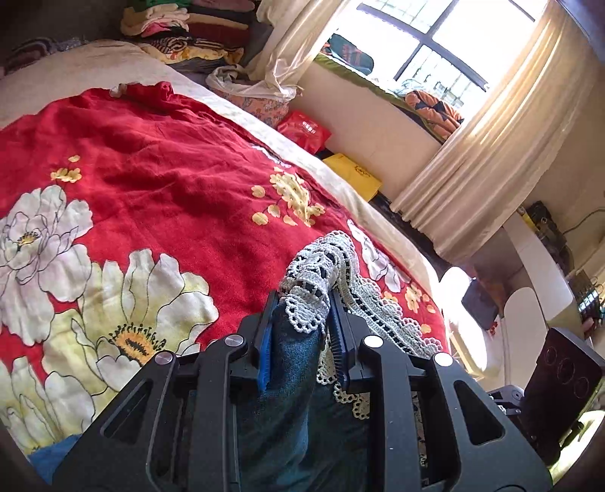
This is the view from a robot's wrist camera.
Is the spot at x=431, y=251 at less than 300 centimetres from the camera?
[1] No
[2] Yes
[2] Yes
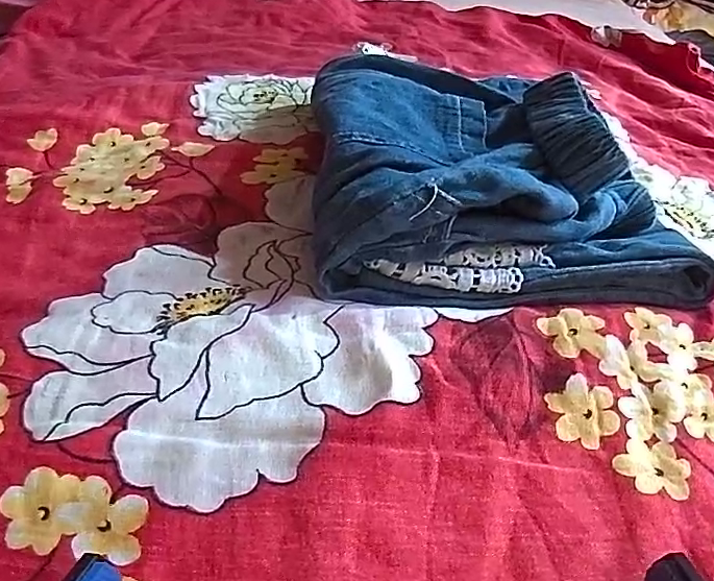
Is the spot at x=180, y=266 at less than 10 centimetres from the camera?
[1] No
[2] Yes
[1] No
